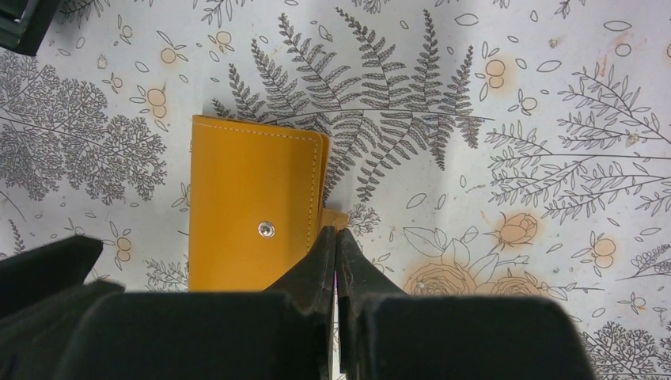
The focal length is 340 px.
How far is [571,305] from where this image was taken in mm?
185

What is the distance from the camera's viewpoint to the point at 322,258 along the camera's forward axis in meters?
0.105

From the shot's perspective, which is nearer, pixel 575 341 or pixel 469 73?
pixel 575 341

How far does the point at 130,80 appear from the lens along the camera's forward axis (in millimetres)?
192

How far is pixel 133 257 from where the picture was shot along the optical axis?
0.712 ft

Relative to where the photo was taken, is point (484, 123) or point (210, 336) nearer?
point (210, 336)

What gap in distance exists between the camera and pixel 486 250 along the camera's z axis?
0.608 feet

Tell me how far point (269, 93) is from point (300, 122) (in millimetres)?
22

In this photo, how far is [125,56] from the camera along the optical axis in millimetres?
189

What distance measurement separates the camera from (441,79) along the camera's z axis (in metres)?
0.170

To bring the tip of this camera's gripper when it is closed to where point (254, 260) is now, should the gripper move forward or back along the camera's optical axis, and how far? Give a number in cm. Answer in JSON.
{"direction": "forward", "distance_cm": 2.3}

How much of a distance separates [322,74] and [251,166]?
0.062 metres

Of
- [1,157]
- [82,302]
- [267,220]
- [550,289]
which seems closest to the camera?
[82,302]

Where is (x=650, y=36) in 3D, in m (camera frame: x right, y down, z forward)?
(0.141, -0.071, 0.154)

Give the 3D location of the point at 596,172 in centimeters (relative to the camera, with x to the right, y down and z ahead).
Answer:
(12.9, -1.1, 16.9)

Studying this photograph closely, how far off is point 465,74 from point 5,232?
0.995 feet

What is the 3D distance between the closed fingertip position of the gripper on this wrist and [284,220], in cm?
2.9

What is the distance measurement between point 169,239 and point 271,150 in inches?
4.14

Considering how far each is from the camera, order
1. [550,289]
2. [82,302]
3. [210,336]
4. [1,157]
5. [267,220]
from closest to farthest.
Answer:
[210,336]
[82,302]
[267,220]
[550,289]
[1,157]

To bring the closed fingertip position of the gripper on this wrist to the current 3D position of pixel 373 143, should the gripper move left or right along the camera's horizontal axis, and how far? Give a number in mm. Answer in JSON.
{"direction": "right", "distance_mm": 19}

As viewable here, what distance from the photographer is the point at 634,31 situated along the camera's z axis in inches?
6.07

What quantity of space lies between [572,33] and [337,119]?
117 millimetres

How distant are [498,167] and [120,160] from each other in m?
0.215

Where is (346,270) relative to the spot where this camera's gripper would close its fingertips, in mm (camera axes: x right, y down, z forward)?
(3, 3, -55)

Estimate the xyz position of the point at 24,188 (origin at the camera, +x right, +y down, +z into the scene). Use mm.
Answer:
(-201, -4, 217)

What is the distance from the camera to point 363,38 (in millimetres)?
171

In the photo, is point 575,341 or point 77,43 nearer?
point 575,341
